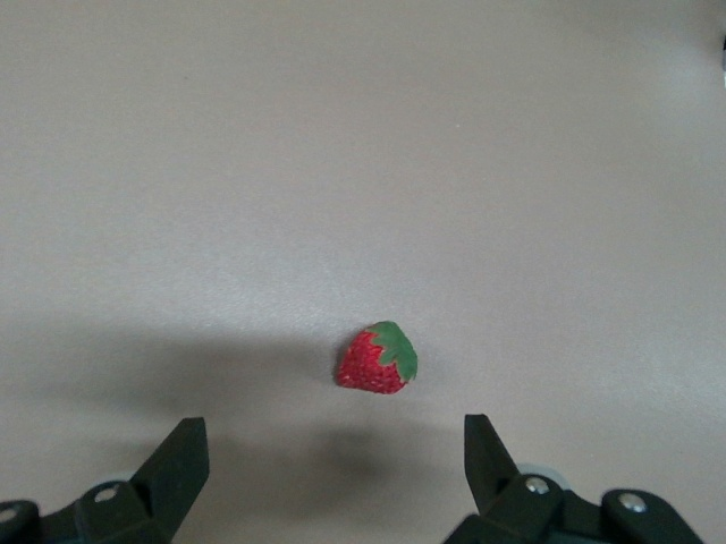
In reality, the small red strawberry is 3 cm wide.
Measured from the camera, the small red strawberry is 19 cm away.
